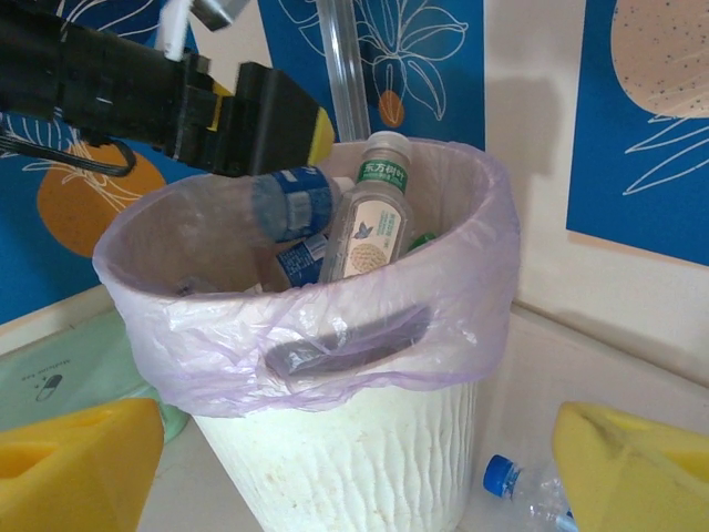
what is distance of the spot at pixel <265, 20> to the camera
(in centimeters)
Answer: 64.4 cm
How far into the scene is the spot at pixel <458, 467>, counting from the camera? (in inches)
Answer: 13.4 in
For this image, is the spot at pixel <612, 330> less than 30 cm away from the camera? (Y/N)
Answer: N
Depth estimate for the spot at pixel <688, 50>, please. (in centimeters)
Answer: 38.1 cm
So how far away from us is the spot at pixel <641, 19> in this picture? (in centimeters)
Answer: 39.8 cm
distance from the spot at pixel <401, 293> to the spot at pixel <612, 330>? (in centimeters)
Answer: 47.5 cm
